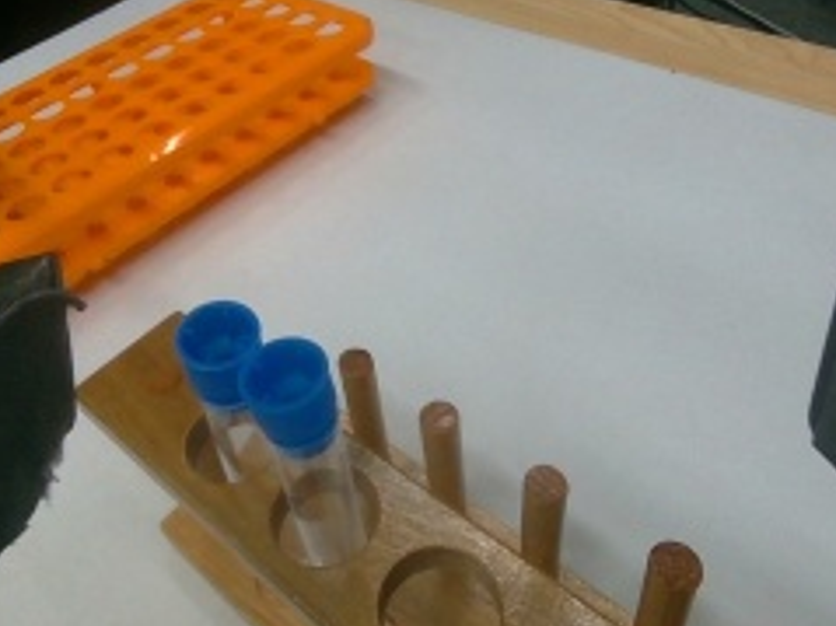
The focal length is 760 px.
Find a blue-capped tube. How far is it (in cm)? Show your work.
Position in the image: (288, 389)
Endpoints: (276, 459), (344, 442)
Apparent size = sqrt((344 - 276)^2 + (459 - 442)^2) = 70 px
Physical size ≈ 1.3 cm
Distance from the camera = focal length * physical size / apparent size = 760 * 1.3 / 70 = 14.1 cm
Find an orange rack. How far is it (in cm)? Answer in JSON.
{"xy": [92, 152], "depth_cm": 34.8}
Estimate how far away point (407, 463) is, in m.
0.243
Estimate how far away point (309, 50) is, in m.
0.396
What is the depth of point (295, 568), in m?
0.149
